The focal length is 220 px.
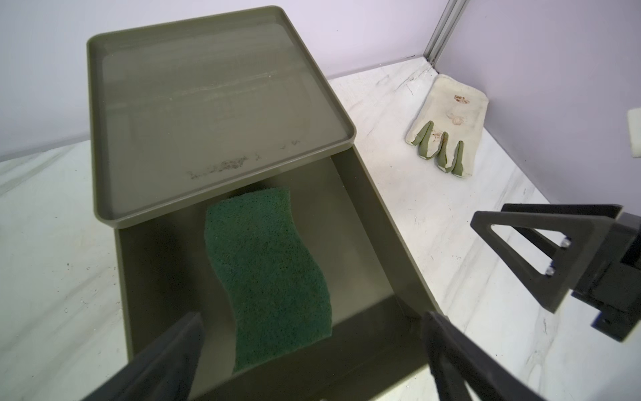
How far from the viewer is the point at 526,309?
0.353 metres

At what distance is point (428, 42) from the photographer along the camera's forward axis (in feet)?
2.017

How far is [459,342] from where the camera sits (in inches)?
2.96

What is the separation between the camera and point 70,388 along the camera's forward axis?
0.899 feet

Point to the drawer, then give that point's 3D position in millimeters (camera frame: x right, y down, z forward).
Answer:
[385, 229], at (59, 26, 191)

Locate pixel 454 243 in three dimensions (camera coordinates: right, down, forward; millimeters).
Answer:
(243, 75, 391)

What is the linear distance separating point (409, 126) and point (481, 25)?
283mm

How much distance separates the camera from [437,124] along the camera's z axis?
0.494 meters

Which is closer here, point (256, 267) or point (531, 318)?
point (256, 267)

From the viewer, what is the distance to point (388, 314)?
206mm

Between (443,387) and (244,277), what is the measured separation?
0.127 metres

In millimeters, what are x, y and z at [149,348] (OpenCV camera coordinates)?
(-53, 46, 73)

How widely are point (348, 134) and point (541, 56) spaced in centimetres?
51.9

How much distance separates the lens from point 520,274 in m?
0.176

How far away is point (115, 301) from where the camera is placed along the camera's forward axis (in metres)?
0.317

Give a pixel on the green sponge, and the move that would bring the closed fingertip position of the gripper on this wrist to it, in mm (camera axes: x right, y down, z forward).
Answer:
(267, 263), offset (-35, -5, 71)

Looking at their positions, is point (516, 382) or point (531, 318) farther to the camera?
point (531, 318)

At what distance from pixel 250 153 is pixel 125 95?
128 mm

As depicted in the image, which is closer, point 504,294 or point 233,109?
point 233,109
